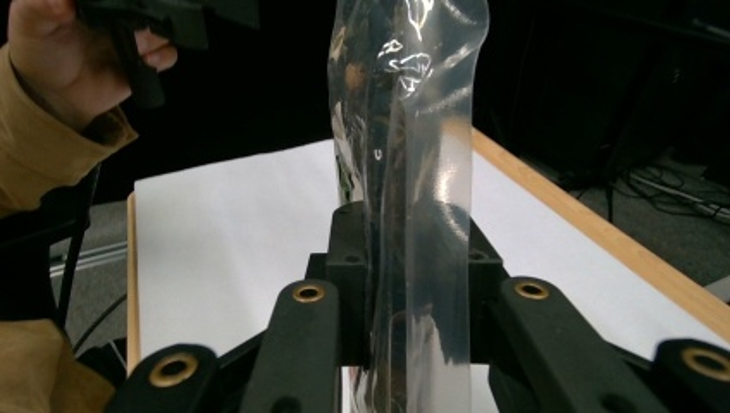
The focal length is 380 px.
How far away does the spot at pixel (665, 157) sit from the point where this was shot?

The distance between the lens and the spot at pixel (665, 157) is 186.6 cm.

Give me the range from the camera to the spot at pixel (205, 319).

The z-distance from the camera to the spot at pixel (205, 319) is 36.6 cm.

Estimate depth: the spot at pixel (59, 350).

The camera is separated from the spot at pixel (59, 350) by 32.2 cm.

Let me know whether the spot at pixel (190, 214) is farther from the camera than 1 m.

no

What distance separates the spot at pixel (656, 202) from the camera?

The spot at pixel (656, 202) is at a depth of 160.9 cm.

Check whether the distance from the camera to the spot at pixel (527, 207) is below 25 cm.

no

